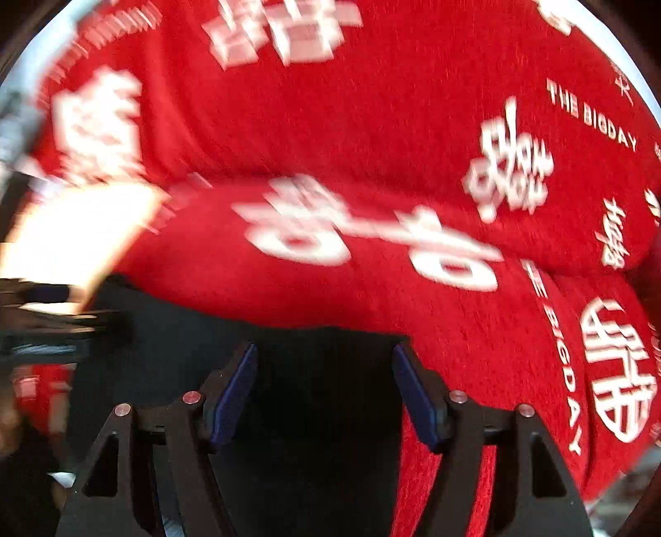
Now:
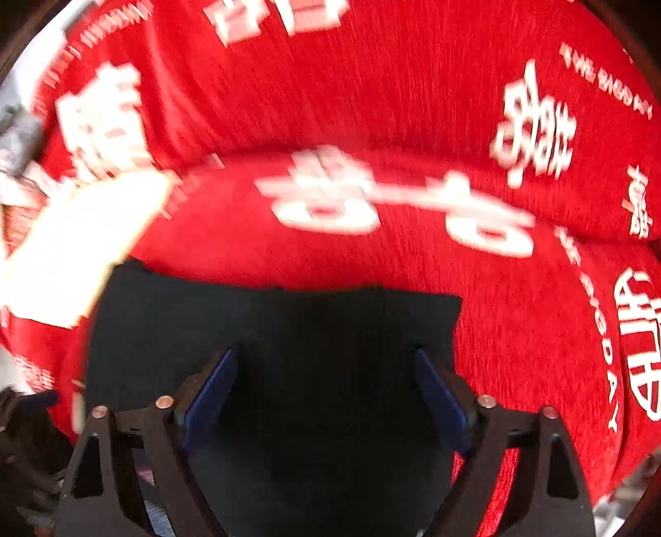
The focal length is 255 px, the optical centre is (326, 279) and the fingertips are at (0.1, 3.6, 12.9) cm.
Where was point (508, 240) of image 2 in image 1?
[472, 274]
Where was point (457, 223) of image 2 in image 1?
[422, 258]
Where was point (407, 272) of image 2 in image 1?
[368, 304]
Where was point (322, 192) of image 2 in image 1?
[298, 222]
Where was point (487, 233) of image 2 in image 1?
[451, 267]
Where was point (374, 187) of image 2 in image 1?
[349, 219]
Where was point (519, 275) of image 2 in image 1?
[479, 308]
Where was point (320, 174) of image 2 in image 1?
[299, 204]
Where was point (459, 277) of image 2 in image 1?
[418, 310]
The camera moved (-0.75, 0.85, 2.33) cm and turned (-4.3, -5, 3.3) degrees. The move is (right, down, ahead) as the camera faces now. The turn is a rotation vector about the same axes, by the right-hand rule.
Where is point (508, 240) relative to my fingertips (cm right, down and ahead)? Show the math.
Same point in image 1: (472, 274)
Lens distortion: too large to triangulate
Depth ≈ 23.5 cm
Right of the camera ≈ 20.8 cm
Down from the camera ≈ -4.5 cm
From the fingertips = (right, down, depth) - fingertips = (20.8, -4.5, 23.5) - (0.1, 3.6, 12.9) = (20.7, -8.1, 10.6) cm
Would the fingertips close on that exact spot? no
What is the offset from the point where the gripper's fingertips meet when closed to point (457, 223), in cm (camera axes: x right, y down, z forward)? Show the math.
Same point in image 1: (422, 258)
Lens distortion: too large to triangulate
Depth ≈ 25.2 cm
Right of the camera ≈ 14.5 cm
Down from the camera ≈ -6.2 cm
From the fingertips = (right, down, depth) - fingertips = (14.5, -6.2, 25.2) - (0.1, 3.6, 12.9) = (14.4, -9.8, 12.3) cm
Would the fingertips close on that exact spot? no
